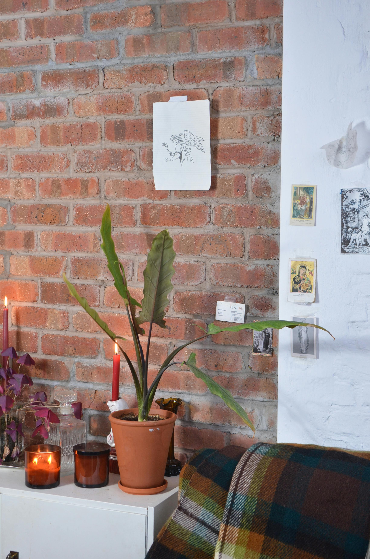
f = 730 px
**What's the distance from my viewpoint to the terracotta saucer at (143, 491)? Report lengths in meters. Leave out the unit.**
1.827

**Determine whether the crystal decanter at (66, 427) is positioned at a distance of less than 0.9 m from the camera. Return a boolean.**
false

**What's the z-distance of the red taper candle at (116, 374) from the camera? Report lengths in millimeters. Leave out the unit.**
2004

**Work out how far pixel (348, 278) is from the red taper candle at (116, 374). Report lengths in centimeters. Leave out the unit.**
67.7

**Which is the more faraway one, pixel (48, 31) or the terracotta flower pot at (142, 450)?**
pixel (48, 31)

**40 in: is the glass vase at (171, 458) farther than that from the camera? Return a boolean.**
true

